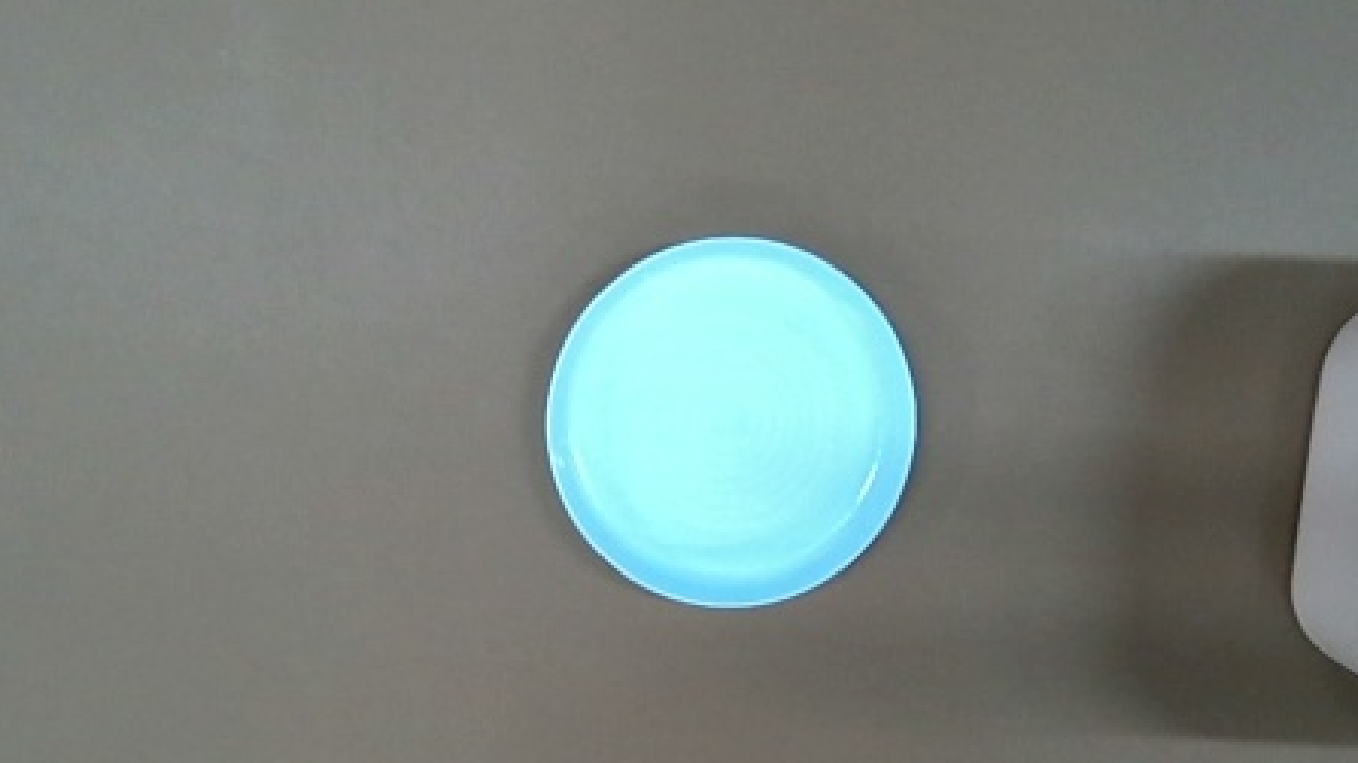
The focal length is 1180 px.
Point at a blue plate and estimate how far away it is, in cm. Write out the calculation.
Pixel: (730, 405)
Endpoints: (601, 553), (861, 293)
Size in the image = sqrt((861 - 601)^2 + (553 - 293)^2) = 368 px
True size: about 18.5 cm
Depth = focal length * true size / size in the image = 1180 * 18.5 / 368 = 59.3 cm
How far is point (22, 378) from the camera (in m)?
0.599
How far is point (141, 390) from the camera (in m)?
0.602
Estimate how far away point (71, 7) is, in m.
0.573
